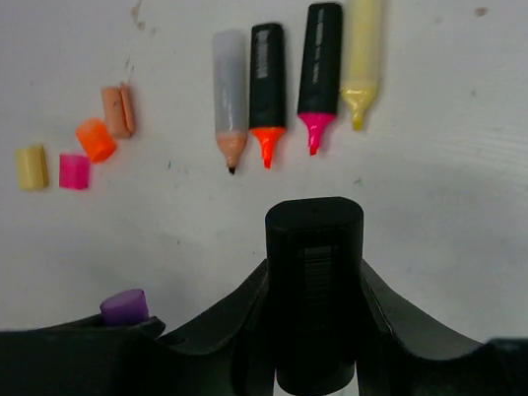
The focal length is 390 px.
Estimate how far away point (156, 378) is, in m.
0.03
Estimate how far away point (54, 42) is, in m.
0.35
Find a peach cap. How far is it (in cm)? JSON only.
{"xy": [119, 110], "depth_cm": 30.8}
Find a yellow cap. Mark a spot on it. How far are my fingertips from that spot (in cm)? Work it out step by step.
Where the fingertips would meet: pixel (315, 248), depth ≈ 14.9 cm
Yellow cap: pixel (33, 167), depth ≈ 35.4 cm
Forward = object depth − fingertip depth = 35.4 − 14.9 = 20.5 cm
Right of the fingertips ≈ -26.3 cm
Down from the fingertips ≈ -4.9 cm
Straight-line distance = √(forward² + right² + down²) = √(20.5² + (-26.3)² + (-4.9)²) = 33.7 cm
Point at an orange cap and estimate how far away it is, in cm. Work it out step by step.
Pixel: (95, 141)
Opposite edges: (85, 121), (107, 159)
Size in the image = √((107 − 85)² + (159 − 121)²) = 44 px
Real size ≈ 3.5 cm
Distance = focal length × real size / size in the image = 390 × 3.5 / 44 = 31.0 cm
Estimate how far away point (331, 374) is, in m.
0.11
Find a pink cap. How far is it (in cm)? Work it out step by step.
Pixel: (75, 171)
Opposite edges: (75, 154), (75, 189)
Size in the image = 189 − 154 = 35 px
Real size ≈ 3.1 cm
Distance = focal length × real size / size in the image = 390 × 3.1 / 35 = 34.5 cm
